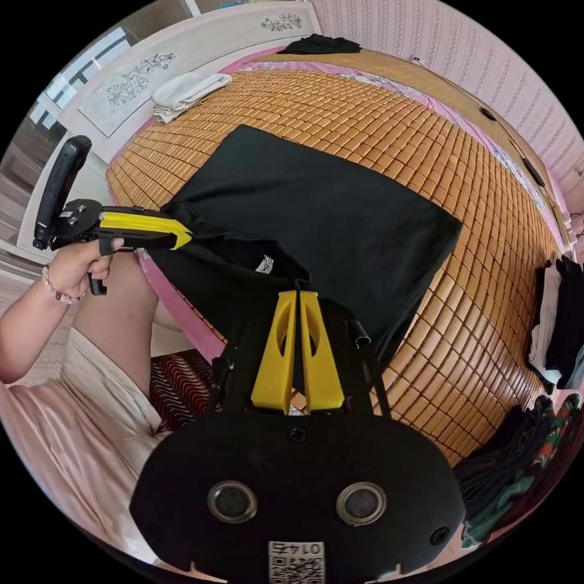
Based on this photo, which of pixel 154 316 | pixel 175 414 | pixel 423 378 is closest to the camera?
pixel 423 378

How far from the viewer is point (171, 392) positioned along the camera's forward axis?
34.2 centimetres

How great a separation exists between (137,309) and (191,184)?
286 millimetres

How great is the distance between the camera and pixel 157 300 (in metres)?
0.370

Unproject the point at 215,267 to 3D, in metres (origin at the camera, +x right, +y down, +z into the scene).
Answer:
(-0.113, -0.036, 0.252)

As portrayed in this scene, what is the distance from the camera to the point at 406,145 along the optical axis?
0.856 feet

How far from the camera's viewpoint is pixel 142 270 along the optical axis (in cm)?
33.8

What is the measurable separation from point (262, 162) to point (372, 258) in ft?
0.836

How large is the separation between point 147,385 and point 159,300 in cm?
20.0

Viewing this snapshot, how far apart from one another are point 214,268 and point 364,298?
0.696 feet

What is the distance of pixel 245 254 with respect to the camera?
9.51 inches

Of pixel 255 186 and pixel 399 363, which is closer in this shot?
pixel 399 363

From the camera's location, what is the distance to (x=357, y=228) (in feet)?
0.745

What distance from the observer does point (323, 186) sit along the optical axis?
0.248 m

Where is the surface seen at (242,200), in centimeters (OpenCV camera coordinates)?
(-8.1, -14.8, 26.6)

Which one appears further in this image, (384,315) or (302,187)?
(302,187)

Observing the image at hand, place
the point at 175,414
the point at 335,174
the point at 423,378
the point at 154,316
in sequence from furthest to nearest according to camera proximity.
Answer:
the point at 154,316, the point at 175,414, the point at 335,174, the point at 423,378

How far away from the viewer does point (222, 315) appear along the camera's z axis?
0.244 metres

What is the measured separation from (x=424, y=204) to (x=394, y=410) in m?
0.307

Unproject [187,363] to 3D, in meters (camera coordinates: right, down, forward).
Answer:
(-0.319, 0.215, 0.472)

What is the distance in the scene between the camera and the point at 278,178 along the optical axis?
0.864 feet

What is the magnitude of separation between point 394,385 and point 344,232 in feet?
0.720

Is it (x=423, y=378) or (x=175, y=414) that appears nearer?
(x=423, y=378)
